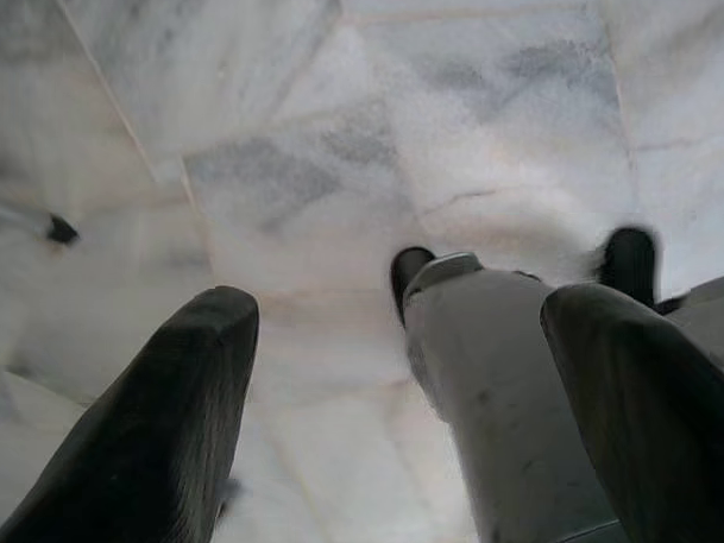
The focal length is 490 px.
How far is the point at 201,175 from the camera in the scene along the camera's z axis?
0.596m

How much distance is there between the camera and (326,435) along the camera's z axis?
24.85 inches

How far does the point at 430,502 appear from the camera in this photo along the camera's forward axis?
64.2 centimetres

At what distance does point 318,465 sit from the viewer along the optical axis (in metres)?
0.637

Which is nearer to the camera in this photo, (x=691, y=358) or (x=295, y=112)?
(x=691, y=358)

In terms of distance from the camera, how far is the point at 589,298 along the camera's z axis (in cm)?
9.0

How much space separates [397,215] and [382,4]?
0.828ft

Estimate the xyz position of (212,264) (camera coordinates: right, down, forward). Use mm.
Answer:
(-188, -8, 607)

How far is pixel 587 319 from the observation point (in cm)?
8.4

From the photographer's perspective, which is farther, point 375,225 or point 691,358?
point 375,225

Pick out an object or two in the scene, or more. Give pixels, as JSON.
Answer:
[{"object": "grey robot leg", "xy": [498, 401]}]

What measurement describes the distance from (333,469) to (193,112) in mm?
491

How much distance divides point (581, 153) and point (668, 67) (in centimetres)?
14.6

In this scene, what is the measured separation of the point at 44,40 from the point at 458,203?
1.770ft

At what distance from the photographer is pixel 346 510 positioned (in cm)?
64.6

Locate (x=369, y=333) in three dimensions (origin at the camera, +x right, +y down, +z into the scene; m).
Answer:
(0.010, 0.080, 0.614)

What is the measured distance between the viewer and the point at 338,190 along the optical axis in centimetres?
59.4
